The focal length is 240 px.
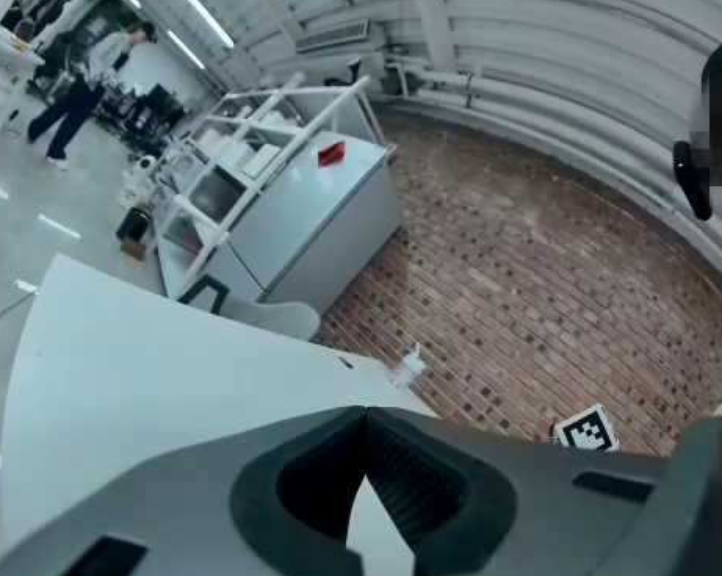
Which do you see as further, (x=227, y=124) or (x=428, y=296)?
(x=227, y=124)

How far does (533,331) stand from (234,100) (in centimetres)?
411.8

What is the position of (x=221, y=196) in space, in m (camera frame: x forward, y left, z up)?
(1.693, 1.129, 0.746)

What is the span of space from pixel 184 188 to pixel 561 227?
112.77 inches

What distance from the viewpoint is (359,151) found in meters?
1.04

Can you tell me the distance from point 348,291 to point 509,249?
1.02 metres

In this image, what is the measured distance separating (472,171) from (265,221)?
4.586 ft

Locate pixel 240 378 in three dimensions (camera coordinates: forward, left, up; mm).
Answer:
(320, 181, -135)

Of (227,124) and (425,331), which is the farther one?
(227,124)

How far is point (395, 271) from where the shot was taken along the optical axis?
4.761ft

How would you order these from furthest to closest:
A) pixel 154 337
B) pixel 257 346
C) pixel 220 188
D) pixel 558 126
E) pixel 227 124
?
pixel 227 124, pixel 220 188, pixel 558 126, pixel 257 346, pixel 154 337

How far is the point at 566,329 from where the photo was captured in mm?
981

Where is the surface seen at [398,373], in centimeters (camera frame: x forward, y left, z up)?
(93.5, -15.5, -35.2)

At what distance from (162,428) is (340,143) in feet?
4.20

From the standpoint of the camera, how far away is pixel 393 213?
1.35 m

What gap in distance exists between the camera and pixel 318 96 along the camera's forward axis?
143.8cm

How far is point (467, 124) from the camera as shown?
64.15 inches

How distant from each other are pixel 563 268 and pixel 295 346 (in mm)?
1399

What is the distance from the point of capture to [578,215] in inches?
43.60

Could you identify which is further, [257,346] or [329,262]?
[329,262]

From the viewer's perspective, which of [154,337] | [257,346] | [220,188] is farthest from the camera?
[220,188]

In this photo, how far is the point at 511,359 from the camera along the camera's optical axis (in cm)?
105.2

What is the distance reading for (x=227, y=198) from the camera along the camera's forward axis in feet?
5.60
